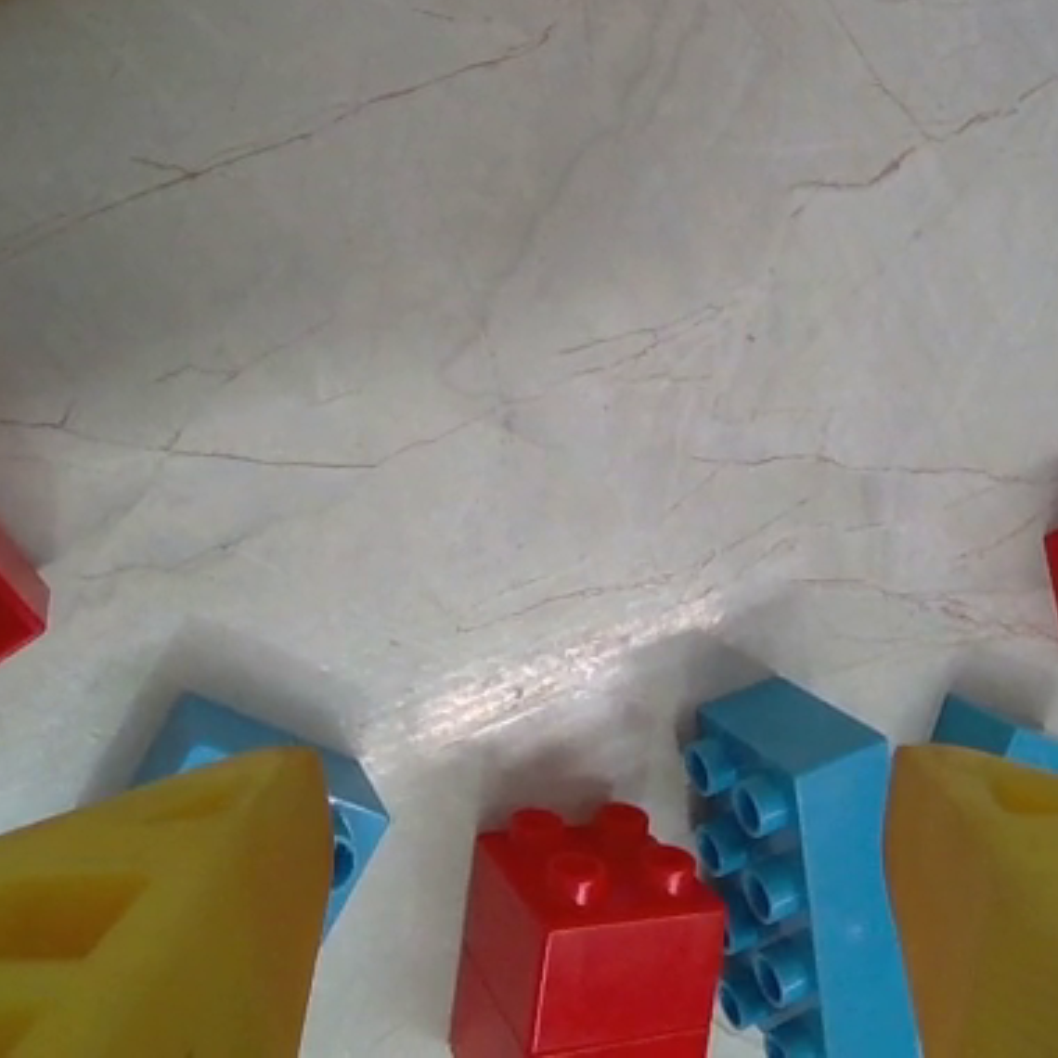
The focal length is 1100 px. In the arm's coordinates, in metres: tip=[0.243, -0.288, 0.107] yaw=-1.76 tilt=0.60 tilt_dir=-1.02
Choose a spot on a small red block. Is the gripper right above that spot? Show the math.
Small red block: pixel (591, 942)
Spot straight below the gripper: (347, 588)
Error right in the picture ≈ 0.027 m
Error up in the picture ≈ -0.050 m
Picture right, in the arm's axes = (cos(yaw), sin(yaw)) = (cos(-1.76), sin(-1.76)) = (-0.188, -0.982)
Picture up, in the arm's axes = (-sin(yaw), cos(yaw)) = (0.982, -0.188)
Move = error right * picture right + error up * picture up = 0.027 * (-0.188, -0.982) + (-0.050) * (0.982, -0.188) = (-0.054, -0.017) m
Target = tip + move = (0.243, -0.288) + (-0.054, -0.017) = (0.189, -0.305) m
Distance to move = sqrt((-0.054)^2 + (-0.017)^2) = 0.057 m
Lined up (within 0.02 m)? 0.057 >= 0.02, so no
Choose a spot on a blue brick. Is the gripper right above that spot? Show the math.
Blue brick: pixel (794, 836)
Spot straight below the gripper: (347, 588)
Error right in the picture ≈ 0.064 m
Error up in the picture ≈ -0.043 m
Picture right, in the arm's axes = (cos(yaw), sin(yaw)) = (cos(-1.76), sin(-1.76)) = (-0.188, -0.982)
Picture up, in the arm's axes = (-sin(yaw), cos(yaw)) = (0.982, -0.188)
Move = error right * picture right + error up * picture up = 0.064 * (-0.188, -0.982) + (-0.043) * (0.982, -0.188) = (-0.054, -0.055) m
Target = tip + move = (0.243, -0.288) + (-0.054, -0.055) = (0.189, -0.343) m
Distance to move = sqrt((-0.054)^2 + (-0.055)^2) = 0.077 m
Lined up (within 0.02 m)? 0.077 >= 0.02, so no
